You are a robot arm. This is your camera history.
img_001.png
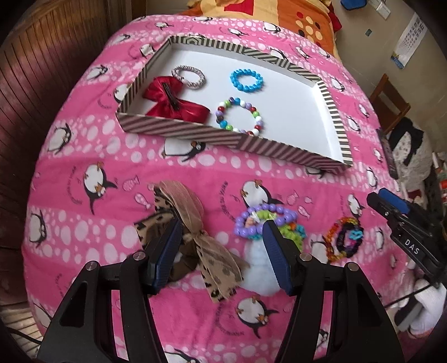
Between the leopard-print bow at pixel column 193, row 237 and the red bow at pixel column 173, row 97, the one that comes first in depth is the leopard-print bow.
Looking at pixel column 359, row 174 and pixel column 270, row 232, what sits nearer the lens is pixel column 270, row 232.
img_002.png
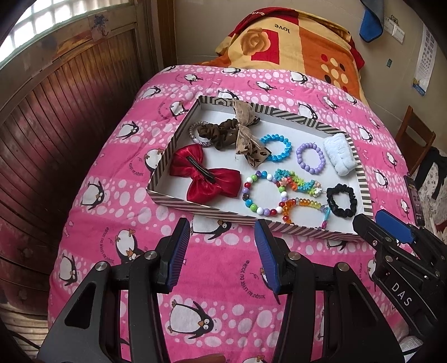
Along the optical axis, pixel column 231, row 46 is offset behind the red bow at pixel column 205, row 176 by 22.7 centimeters.
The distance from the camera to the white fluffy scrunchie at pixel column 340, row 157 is 24.8 centimeters.
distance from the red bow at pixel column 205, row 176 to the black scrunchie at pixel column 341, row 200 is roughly 22.9 centimeters
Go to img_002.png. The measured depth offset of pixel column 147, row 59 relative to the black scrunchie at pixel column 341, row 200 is 25.4 centimeters.
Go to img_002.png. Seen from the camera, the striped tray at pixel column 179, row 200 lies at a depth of 19.3 centimeters.
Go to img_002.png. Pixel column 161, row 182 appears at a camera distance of 23.0 centimeters.
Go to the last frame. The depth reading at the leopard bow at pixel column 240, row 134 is 25.8 centimeters.
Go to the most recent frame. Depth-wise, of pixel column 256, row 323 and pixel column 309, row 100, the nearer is pixel column 256, row 323.
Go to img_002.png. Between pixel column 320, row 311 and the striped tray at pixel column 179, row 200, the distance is 23.9 centimeters.
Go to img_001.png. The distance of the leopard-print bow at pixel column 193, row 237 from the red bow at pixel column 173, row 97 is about 16.7 centimeters.
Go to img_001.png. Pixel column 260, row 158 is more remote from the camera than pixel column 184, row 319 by 8.1 centimeters.
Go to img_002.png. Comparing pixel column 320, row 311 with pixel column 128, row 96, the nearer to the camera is pixel column 320, row 311.
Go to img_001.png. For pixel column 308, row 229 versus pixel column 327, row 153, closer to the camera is pixel column 308, row 229.
